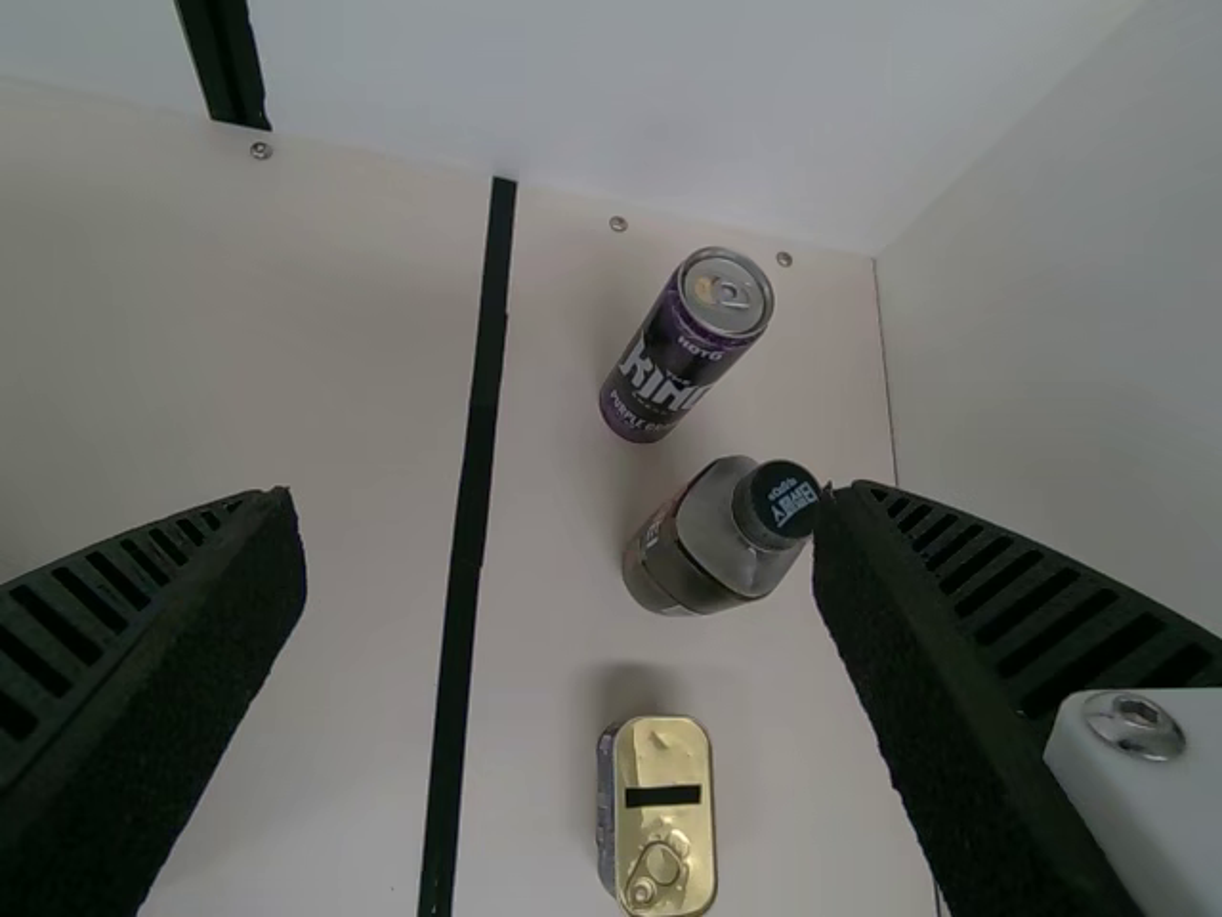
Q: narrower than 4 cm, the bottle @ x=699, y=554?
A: no
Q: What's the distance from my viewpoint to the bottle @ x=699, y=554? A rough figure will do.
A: 37 cm
